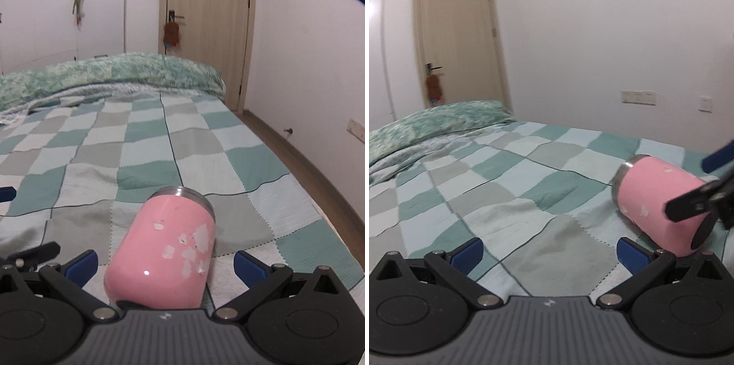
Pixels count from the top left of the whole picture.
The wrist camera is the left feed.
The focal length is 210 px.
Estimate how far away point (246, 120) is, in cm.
194.6
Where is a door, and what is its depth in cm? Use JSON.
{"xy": [203, 28], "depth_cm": 141.1}
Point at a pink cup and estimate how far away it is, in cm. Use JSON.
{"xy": [166, 250], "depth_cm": 14.8}
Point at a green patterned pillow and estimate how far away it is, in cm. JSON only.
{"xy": [82, 76], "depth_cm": 66.8}
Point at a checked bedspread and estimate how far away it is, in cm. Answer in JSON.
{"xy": [138, 140], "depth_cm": 43.8}
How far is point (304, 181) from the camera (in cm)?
123.2
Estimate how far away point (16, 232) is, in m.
0.242
